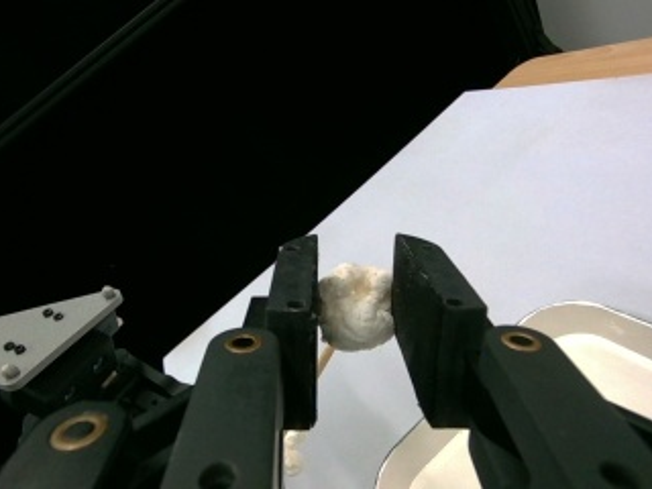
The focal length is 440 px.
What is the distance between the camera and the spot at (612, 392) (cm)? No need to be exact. 20 cm
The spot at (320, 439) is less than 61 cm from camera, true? yes
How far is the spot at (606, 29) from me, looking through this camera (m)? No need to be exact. 1.04 m
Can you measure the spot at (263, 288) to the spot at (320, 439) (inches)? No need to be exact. 9 in
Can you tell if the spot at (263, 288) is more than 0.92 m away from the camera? no
